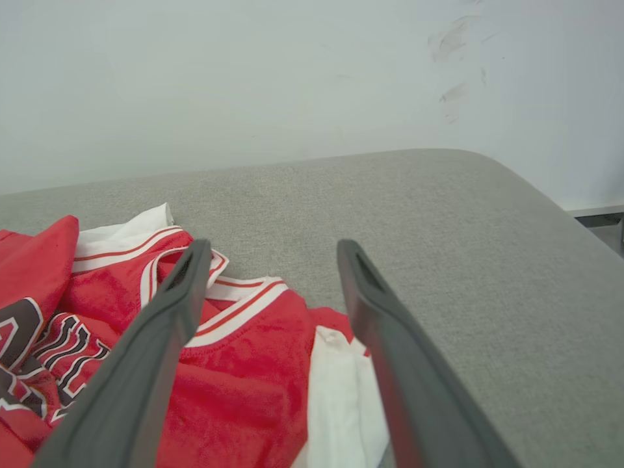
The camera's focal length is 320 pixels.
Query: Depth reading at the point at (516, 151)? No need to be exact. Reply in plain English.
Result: Around 69 cm.
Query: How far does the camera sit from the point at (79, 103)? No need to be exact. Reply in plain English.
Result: Somewhere near 50 cm.
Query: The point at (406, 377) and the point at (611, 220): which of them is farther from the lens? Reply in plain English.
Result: The point at (611, 220) lies farther out.
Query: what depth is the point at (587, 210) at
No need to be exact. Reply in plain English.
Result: 81 cm from the camera.
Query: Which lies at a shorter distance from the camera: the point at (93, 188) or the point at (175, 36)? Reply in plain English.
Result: The point at (93, 188) is closer to the camera.
